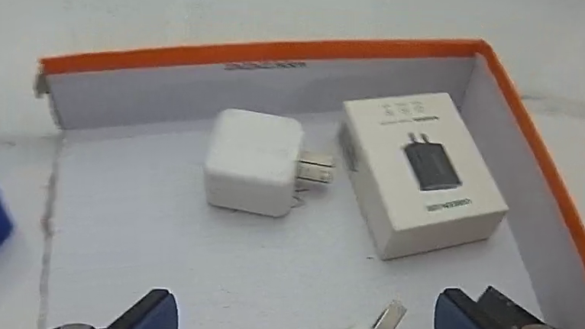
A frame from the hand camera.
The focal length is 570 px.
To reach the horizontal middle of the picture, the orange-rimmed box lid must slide left.
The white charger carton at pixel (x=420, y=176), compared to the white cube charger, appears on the right side in the image.
